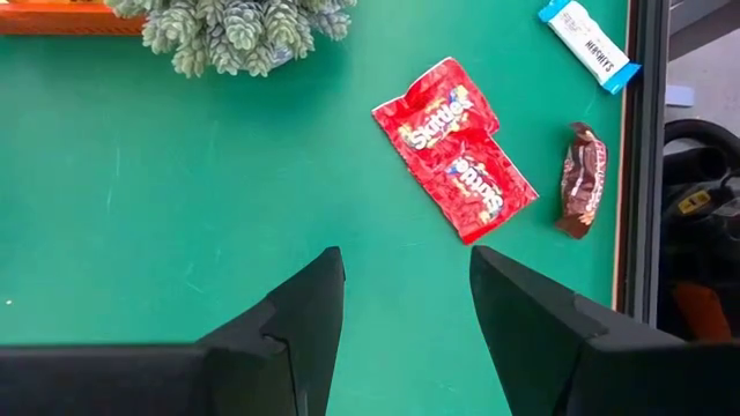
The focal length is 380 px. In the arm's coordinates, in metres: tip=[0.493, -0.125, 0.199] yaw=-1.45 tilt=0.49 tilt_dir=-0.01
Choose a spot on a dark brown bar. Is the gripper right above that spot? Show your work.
Dark brown bar: at (581, 179)
Spot straight below the gripper: (364, 259)
Offset right in the image ≈ 0.171 m
Offset up in the image ≈ 0.065 m
Image right, in the arm's axes = (cos(yaw), sin(yaw)) = (cos(-1.45), sin(-1.45)) = (0.121, -0.993)
Image up, in the arm's axes = (-sin(yaw), cos(yaw)) = (0.993, 0.121)
Move = offset right × image right + offset up × image up = 0.171 × (0.121, -0.993) + 0.065 × (0.993, 0.121) = (0.085, -0.162) m
New position = tip + move = (0.493, -0.125) + (0.085, -0.162) = (0.578, -0.287) m
Length of the move = √(0.085² + (-0.162)²) = 0.183 m
Lined up (within 0.02 m)? 0.183 ≥ 0.02, so no
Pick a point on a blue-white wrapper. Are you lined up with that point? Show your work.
Blue-white wrapper: at (589, 43)
Spot straight below the gripper: (364, 259)
Offset right in the image ≈ 0.189 m
Offset up in the image ≈ 0.184 m
Image right, in the arm's axes = (cos(yaw), sin(yaw)) = (cos(-1.45), sin(-1.45)) = (0.121, -0.993)
Image up, in the arm's axes = (-sin(yaw), cos(yaw)) = (0.993, 0.121)
Move = offset right × image right + offset up × image up = 0.189 × (0.121, -0.993) + 0.184 × (0.993, 0.121) = (0.206, -0.165) m
New position = tip + move = (0.493, -0.125) + (0.206, -0.165) = (0.699, -0.290) m
Length of the move = √(0.206² + (-0.165)²) = 0.264 m
Lined up (within 0.02 m)? 0.264 ≥ 0.02, so no
